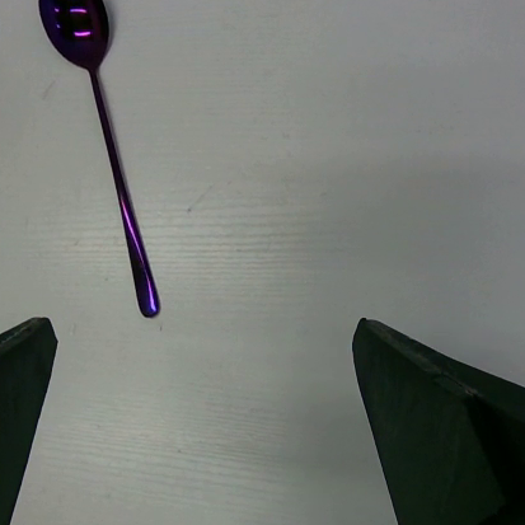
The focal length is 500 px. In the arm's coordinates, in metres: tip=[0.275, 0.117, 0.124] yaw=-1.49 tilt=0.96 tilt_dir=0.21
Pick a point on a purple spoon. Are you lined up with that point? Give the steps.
Purple spoon: pixel (118, 184)
Spot straight below the gripper: (247, 317)
Gap right in the picture ≈ -0.072 m
Gap up in the picture ≈ 0.076 m
Picture right, in the arm's axes = (cos(yaw), sin(yaw)) = (cos(-1.49), sin(-1.49)) = (0.081, -0.997)
Picture up, in the arm's axes = (-sin(yaw), cos(yaw)) = (0.997, 0.081)
Move = gap right × picture right + gap up × picture up = -0.072 × (0.081, -0.997) + 0.076 × (0.997, 0.081) = (0.070, 0.078) m
Goal = tip + move = (0.275, 0.117) + (0.070, 0.078) = (0.345, 0.195) m
Length of the move = √(0.070² + 0.078²) = 0.105 m
Lined up (within 0.02 m)? 0.105 ≥ 0.02, so no
